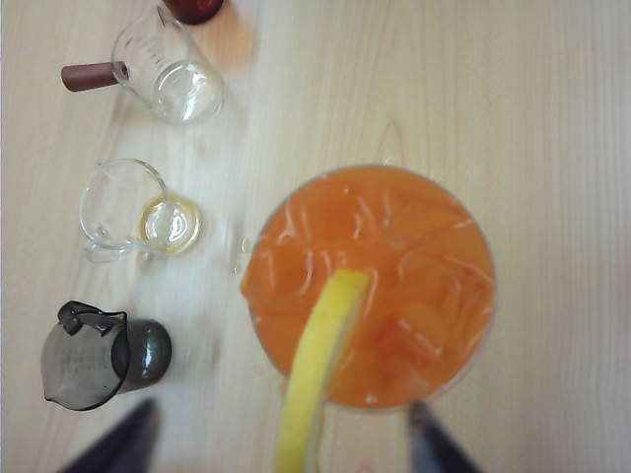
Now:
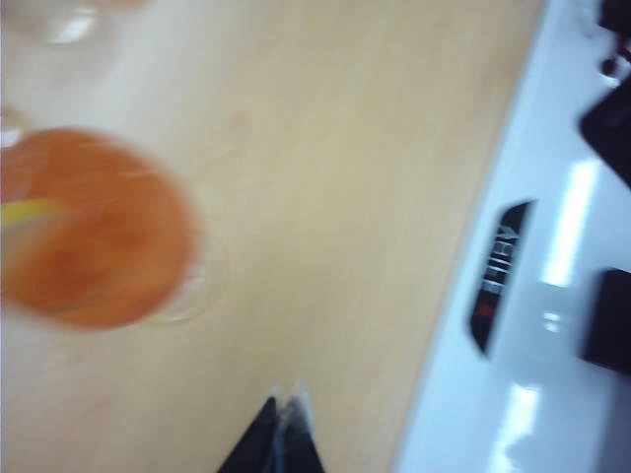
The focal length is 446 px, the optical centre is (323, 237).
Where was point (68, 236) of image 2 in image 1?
[385, 306]
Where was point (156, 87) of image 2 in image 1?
[298, 123]
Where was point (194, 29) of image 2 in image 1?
[316, 49]
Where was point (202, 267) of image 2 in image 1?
hidden
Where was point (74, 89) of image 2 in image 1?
[223, 153]
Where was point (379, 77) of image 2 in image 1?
[536, 18]
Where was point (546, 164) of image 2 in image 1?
out of view
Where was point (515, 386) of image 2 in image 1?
out of view
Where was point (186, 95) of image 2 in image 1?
[330, 119]
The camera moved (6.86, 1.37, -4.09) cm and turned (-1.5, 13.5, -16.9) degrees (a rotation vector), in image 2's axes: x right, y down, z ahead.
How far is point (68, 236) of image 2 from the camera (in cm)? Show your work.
Same point in image 1: (385, 306)
Lens distortion: small
Corrected for the turn = (385, 306) rotated by (1.5, -13.5, 16.9) degrees = (260, 294)
Shift in x = 260 - 68 = 192 px
Pixels from centre = 260 - 323 = -63 px
Depth = (focal length * move right - pixels from centre * move ahead) / shift = (446 * 6.86 - (-63) * (-4.09)) / 192 = (3059.56 - 257.67) / 192 = 2801.89 / 192 = 14.6 cm
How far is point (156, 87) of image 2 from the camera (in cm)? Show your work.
Same point in image 1: (298, 123)
Lens distortion: small
Corrected for the turn = (298, 123) rotated by (1.5, -13.5, 16.9) degrees = (228, 88)
Shift in x = 228 - 156 = 72 px
Pixels from centre = 228 - 323 = -95 px
Depth = (focal length * move right - pixels from centre * move ahead) / shift = (446 * 6.86 - (-95) * (-4.09)) / 72 = (3059.56 - 388.55) / 72 = 2671.01 / 72 = 37.1 cm
